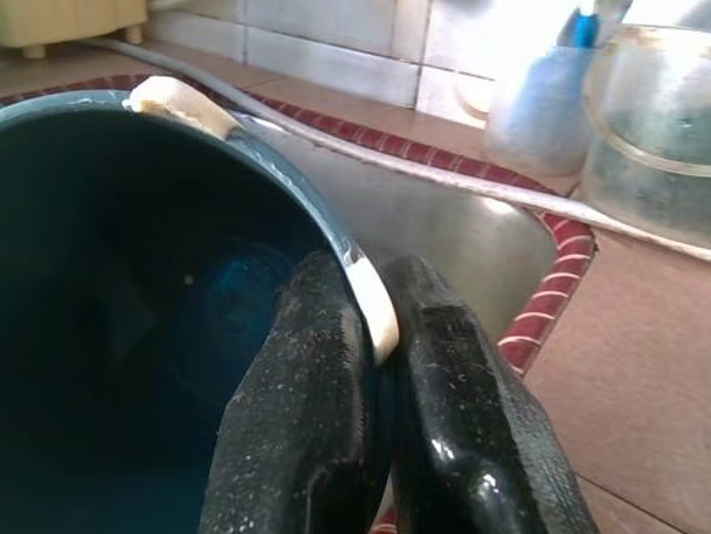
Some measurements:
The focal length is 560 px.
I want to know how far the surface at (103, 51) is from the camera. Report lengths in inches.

20.9 inches

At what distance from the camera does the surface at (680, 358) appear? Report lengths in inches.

8.8 inches

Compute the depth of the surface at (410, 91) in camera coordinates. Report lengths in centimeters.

45.8 centimeters

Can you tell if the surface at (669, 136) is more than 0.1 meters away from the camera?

Yes

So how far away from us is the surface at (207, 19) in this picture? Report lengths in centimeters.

54.4 centimeters

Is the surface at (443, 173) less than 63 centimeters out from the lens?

Yes

